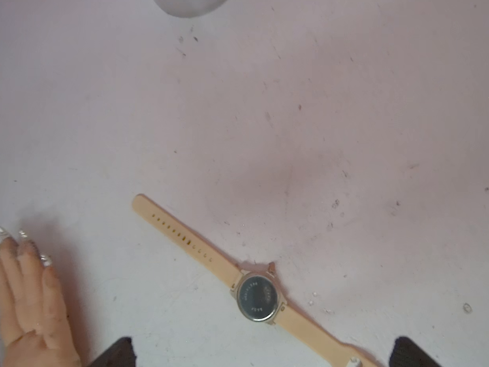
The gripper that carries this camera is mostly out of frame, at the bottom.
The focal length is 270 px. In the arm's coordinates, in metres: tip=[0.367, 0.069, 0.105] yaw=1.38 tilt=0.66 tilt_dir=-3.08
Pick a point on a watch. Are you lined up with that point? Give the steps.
Watch: at (257, 298)
Where the gripper would land if lowered vertically: (296, 302)
Offset right in the picture ≈ -0.027 m
Offset up in the picture ≈ 0.003 m
Picture right, in the arm's axes = (cos(yaw), sin(yaw)) = (cos(1.38), sin(1.38)) = (0.190, 0.982)
Picture up, in the arm's axes = (-sin(yaw), cos(yaw)) = (-0.982, 0.190)
Move = offset right * picture right + offset up * picture up = -0.027 * (0.190, 0.982) + 0.003 * (-0.982, 0.190) = (-0.008, -0.026) m
Target = tip + move = (0.367, 0.069) + (-0.008, -0.026) = (0.359, 0.043) m
Length of the move = sqrt((-0.008)^2 + (-0.026)^2) = 0.027 m
Lined up (within 0.02 m)? 0.027 >= 0.02, so no
